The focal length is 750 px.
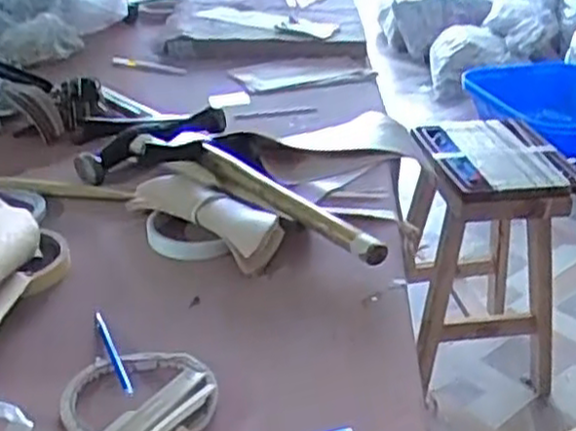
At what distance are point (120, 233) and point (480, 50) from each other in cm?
227.8

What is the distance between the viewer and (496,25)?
2800 mm

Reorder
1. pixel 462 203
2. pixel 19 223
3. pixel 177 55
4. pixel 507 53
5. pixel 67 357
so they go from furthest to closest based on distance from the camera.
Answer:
pixel 507 53 → pixel 462 203 → pixel 177 55 → pixel 19 223 → pixel 67 357

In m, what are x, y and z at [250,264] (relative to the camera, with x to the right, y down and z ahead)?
(-0.028, 0.037, 0.576)

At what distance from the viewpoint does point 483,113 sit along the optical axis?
2.435 m

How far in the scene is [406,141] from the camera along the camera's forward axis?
84.0 centimetres

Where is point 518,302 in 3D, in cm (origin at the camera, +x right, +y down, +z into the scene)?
(51.6, 19.5, 167.1)

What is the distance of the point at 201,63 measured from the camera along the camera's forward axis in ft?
3.570

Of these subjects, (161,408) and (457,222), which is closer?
(161,408)

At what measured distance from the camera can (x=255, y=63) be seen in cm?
105.1

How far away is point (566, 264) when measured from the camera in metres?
1.803

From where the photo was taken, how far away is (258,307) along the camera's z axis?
549 millimetres

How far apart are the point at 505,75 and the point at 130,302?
88.08 inches

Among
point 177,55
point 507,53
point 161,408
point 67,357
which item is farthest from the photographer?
point 507,53

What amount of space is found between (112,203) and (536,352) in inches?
38.10

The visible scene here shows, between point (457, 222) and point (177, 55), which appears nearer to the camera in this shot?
point (177, 55)

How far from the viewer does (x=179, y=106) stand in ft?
3.727

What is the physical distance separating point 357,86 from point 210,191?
0.376 meters

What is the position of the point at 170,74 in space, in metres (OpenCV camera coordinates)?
(-0.166, -0.199, 1.054)

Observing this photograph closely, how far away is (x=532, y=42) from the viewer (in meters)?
2.712

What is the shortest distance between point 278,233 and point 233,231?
0.036 meters

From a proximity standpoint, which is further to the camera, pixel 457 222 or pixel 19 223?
pixel 457 222

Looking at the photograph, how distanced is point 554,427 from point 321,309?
1.001 metres
